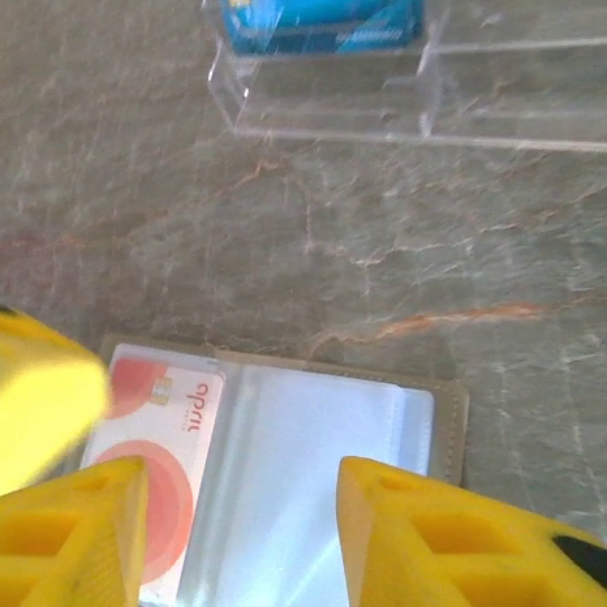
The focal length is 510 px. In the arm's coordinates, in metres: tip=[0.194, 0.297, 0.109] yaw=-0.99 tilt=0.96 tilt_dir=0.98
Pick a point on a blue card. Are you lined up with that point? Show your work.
Blue card: at (322, 8)
Going straight down, the gripper lands at: (381, 494)
Gap right in the picture ≈ 0.007 m (measured in the arm's xy plane; from this camera angle, the point appears left of the landing spot)
Gap up in the picture ≈ 0.182 m
Picture right, in the arm's axes = (cos(yaw), sin(yaw)) = (cos(-0.99), sin(-0.99)) = (0.549, -0.836)
Picture up, in the arm's axes = (-sin(yaw), cos(yaw)) = (0.836, 0.549)
Move = gap right × picture right + gap up × picture up = 0.007 × (0.549, -0.836) + 0.182 × (0.836, 0.549) = (0.156, 0.094) m
Goal = tip + move = (0.194, 0.297) + (0.156, 0.094) = (0.350, 0.391) m
Distance to move = √(0.156² + 0.094²) = 0.182 m
Lined up (within 0.02 m)? 0.182 ≥ 0.02, so no
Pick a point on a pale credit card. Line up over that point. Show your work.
Pale credit card: at (162, 457)
Going straight down, the gripper lands at: (381, 494)
Gap right in the picture ≈ -0.084 m
Gap up in the picture ≈ 0.014 m
Picture right, in the arm's axes = (cos(yaw), sin(yaw)) = (cos(-0.99), sin(-0.99)) = (0.549, -0.836)
Picture up, in the arm's axes = (-sin(yaw), cos(yaw)) = (0.836, 0.549)
Move = gap right × picture right + gap up × picture up = -0.084 × (0.549, -0.836) + 0.014 × (0.836, 0.549) = (-0.034, 0.078) m
Goal = tip + move = (0.194, 0.297) + (-0.034, 0.078) = (0.160, 0.375) m
Distance to move = √((-0.034)² + 0.078²) = 0.085 m
Lined up before moving (within 0.02 m)? 0.085 ≥ 0.02, so no
